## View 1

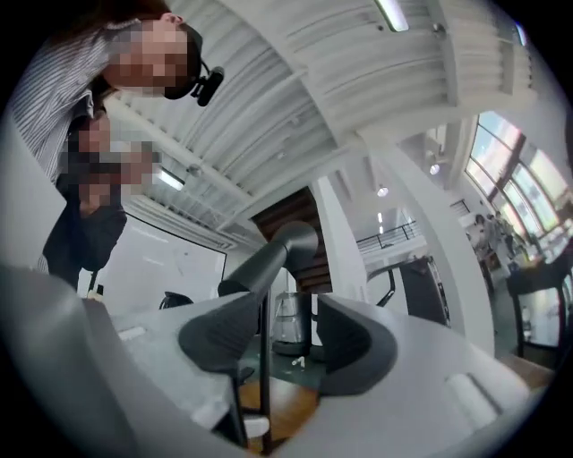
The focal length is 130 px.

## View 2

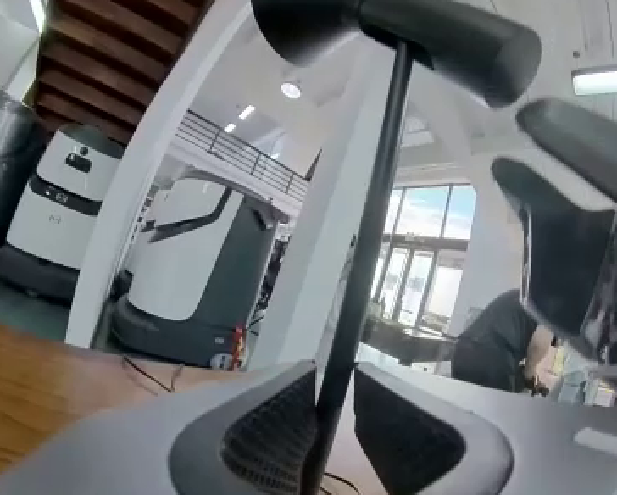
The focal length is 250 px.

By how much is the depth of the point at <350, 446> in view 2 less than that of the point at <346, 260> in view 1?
3.8 ft

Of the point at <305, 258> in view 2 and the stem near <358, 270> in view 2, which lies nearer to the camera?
The stem near <358, 270> in view 2

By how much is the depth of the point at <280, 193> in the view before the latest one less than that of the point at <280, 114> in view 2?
14.5 ft

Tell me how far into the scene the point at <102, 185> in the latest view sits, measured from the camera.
~4.5 ft

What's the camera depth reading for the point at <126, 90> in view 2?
~5.9 ft

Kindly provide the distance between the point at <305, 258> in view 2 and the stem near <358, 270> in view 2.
~3.5 ft

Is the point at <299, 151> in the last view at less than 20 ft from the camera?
No

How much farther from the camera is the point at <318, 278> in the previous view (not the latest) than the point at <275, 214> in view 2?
4.8 ft

